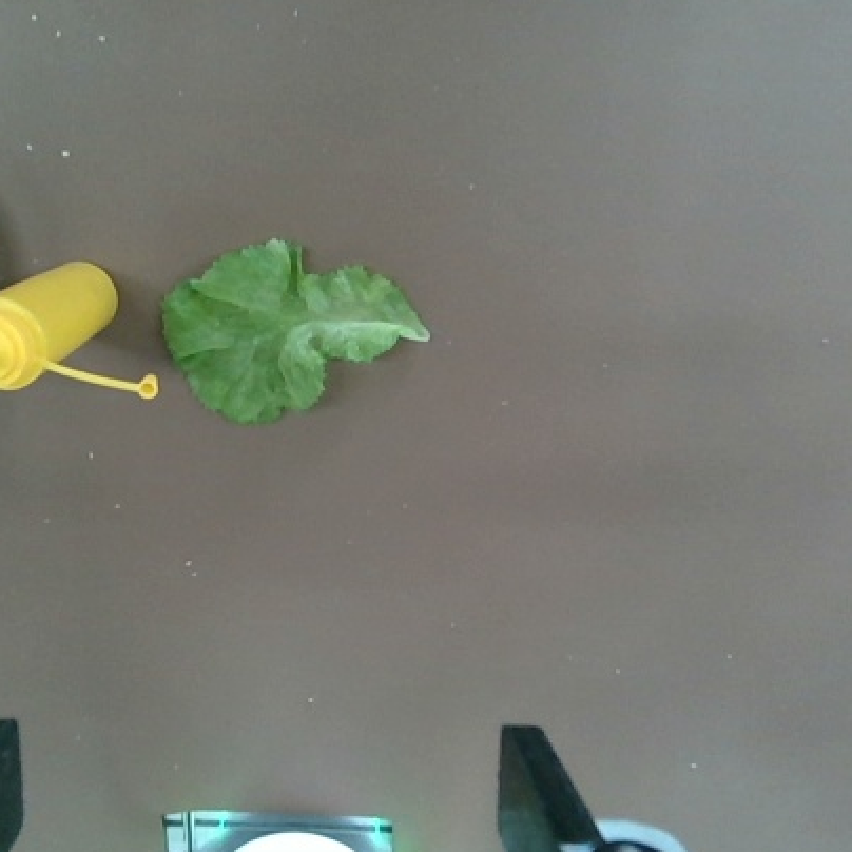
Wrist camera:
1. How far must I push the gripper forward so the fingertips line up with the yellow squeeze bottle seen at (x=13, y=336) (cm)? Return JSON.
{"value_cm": 24.4}
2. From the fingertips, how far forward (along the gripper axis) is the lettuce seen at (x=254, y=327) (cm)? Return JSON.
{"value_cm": 38.0}
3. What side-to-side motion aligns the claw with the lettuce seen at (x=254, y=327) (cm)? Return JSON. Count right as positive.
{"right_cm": -3.0}
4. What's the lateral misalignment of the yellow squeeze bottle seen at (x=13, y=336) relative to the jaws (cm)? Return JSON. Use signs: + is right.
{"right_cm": -13.6}
